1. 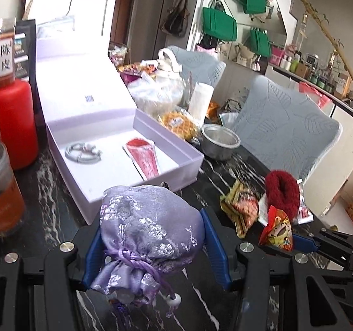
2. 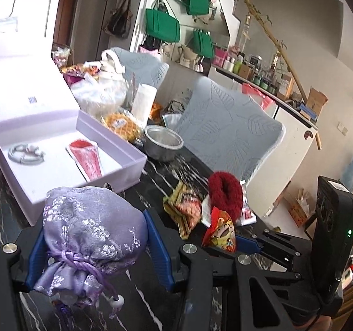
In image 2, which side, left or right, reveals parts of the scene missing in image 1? right
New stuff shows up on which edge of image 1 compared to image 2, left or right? left
